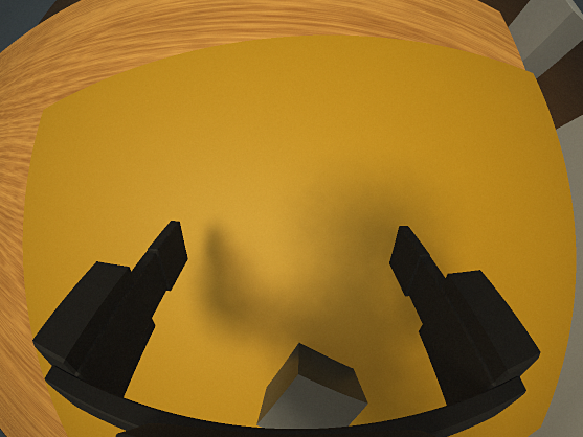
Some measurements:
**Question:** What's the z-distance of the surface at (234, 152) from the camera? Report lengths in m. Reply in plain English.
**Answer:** The camera's distance to the surface at (234, 152) comes out to 0.139 m.

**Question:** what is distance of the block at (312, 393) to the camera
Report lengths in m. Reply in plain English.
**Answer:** The block at (312, 393) lies at roughly 0.089 m from the camera.

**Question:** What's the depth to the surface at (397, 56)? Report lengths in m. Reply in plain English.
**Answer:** Seen from the camera, the surface at (397, 56) lies at a depth of 0.142 m.

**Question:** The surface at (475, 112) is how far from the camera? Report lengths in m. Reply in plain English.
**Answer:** The surface at (475, 112) has a depth from the camera of 0.136 m.

